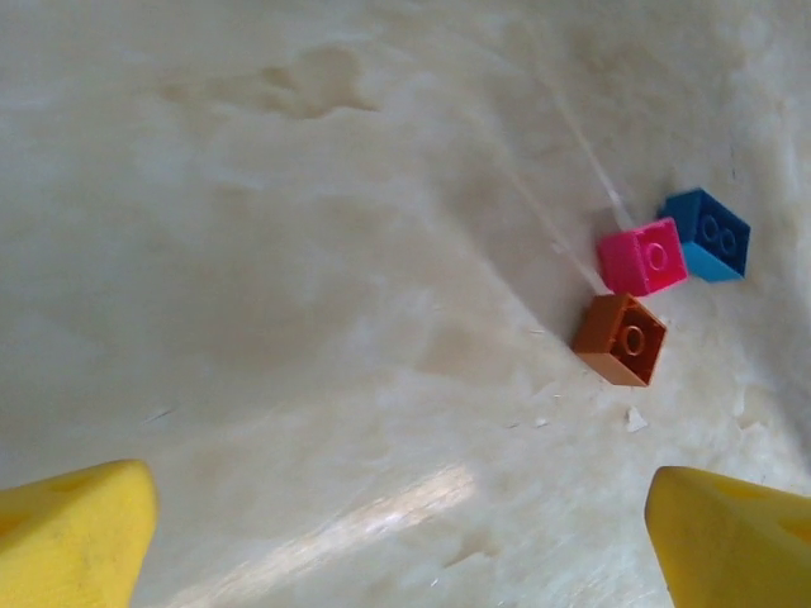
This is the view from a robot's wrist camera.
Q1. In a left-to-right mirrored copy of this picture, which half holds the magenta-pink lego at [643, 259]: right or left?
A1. left

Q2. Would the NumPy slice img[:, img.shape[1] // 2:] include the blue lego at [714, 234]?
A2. yes

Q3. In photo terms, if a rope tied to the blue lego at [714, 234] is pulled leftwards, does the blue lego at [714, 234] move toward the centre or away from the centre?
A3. toward the centre

